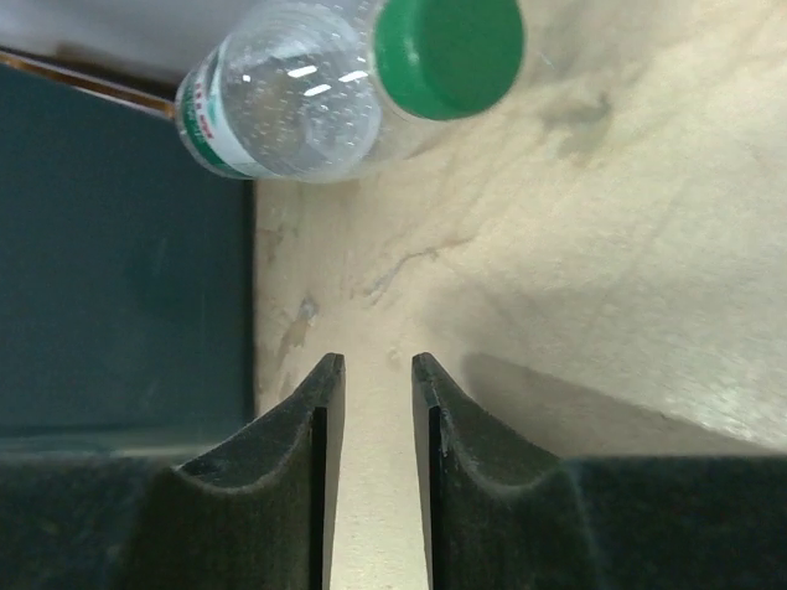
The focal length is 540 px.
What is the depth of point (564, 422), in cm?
11.6
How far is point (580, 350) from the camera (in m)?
0.114
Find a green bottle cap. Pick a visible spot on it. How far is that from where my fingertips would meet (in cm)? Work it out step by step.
Where the fingertips would meet: at (377, 362), depth ≈ 15.0 cm
Green bottle cap: at (448, 42), depth ≈ 10.8 cm
Forward = object depth − fingertip depth = 10.8 − 15.0 = -4.2 cm
Right of the fingertips ≈ 1.5 cm
Down from the fingertips ≈ -6.9 cm
Distance = √(forward² + right² + down²) = √((-4.2)² + 1.5² + (-6.9)²) = 8.2 cm
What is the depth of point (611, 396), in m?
0.106
